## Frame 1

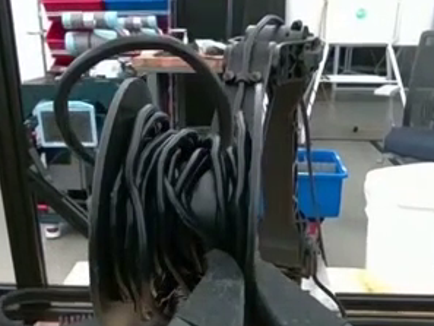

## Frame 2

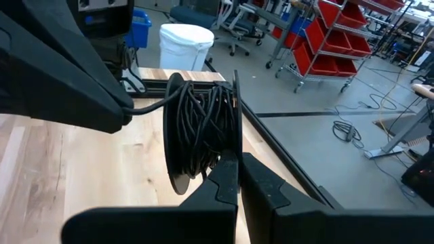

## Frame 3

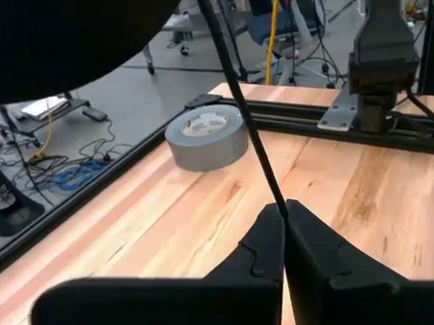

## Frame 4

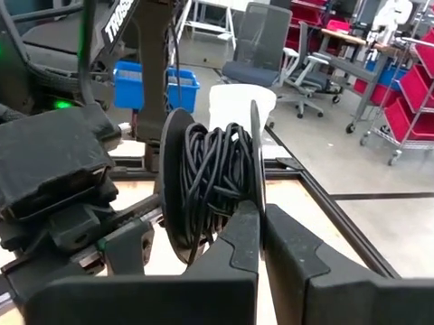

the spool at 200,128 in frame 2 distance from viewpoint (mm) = 118
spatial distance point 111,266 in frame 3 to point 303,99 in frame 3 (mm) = 471
